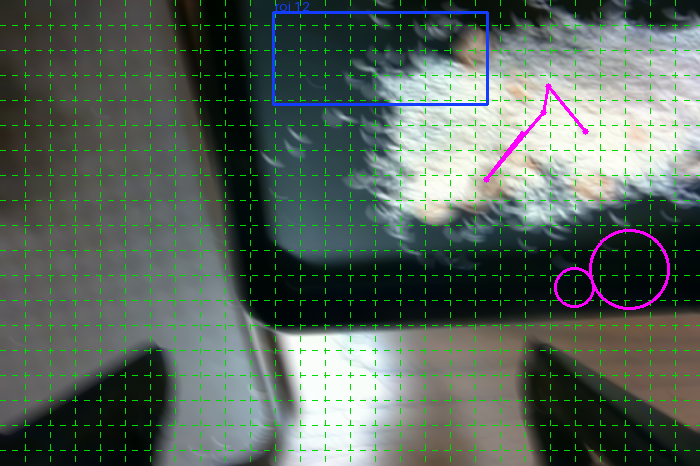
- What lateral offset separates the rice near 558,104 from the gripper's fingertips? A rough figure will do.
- Looks like 11 centimeters to the right.
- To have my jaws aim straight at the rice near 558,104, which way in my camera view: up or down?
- Looks like up.
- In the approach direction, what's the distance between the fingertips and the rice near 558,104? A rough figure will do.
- 15 centimeters or so.
